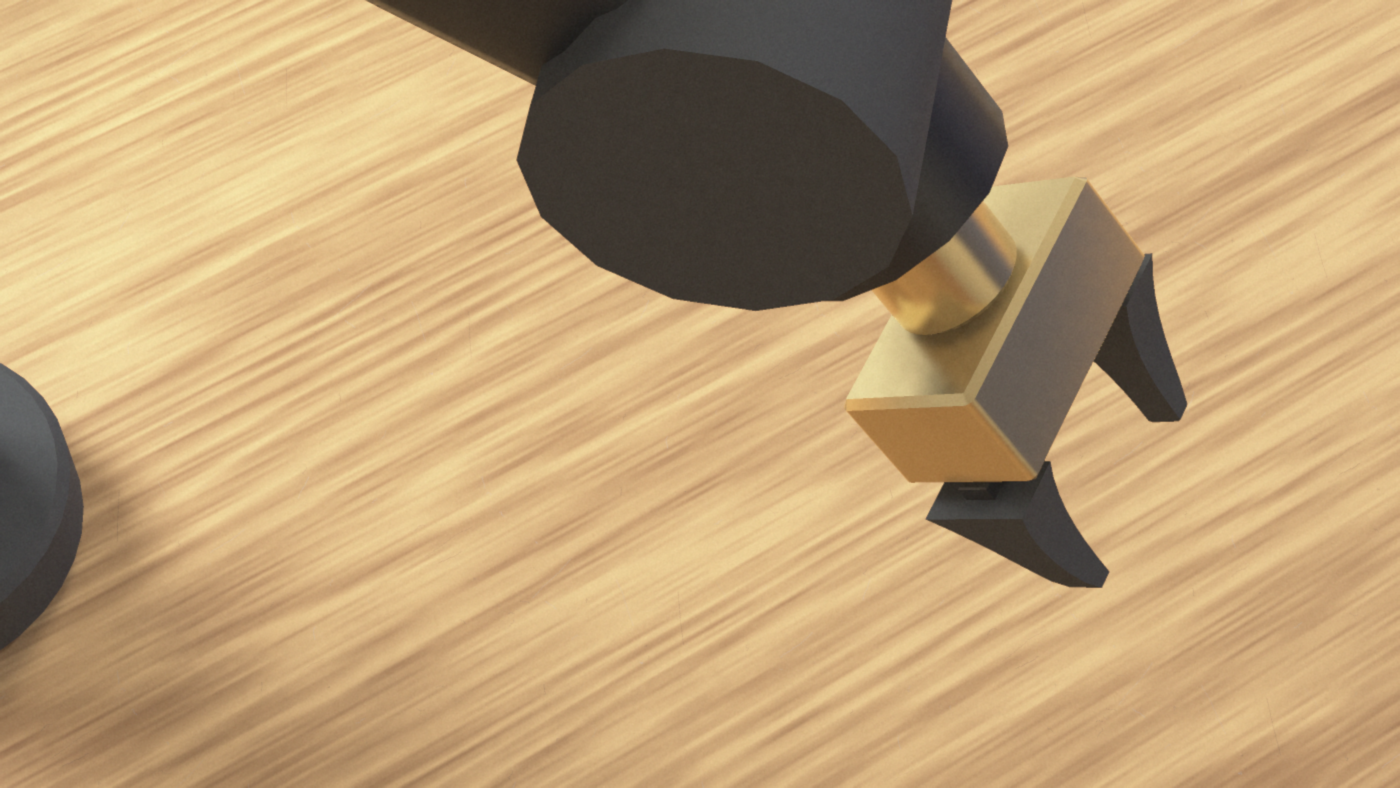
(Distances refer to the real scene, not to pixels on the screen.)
Determine the distance from point x=510, y=147 to point x=703, y=60.
0.484 metres
Which is the far one, point x=9, y=403 or point x=703, y=60?
Point x=9, y=403
I'd like to know which is nearer the camera: point x=42, y=527 or point x=829, y=103.
Point x=829, y=103
In terms of distance to the camera, which is greater: point x=1059, y=221 or point x=1214, y=428?
Point x=1214, y=428
Guess how far point x=510, y=147 is from the lens.
1.153 metres
How far apart, point to point, are point x=829, y=103 and point x=1214, y=428?
0.433 metres
Measure how far point x=42, y=527 and point x=9, y=403 are from each other.
0.060 metres
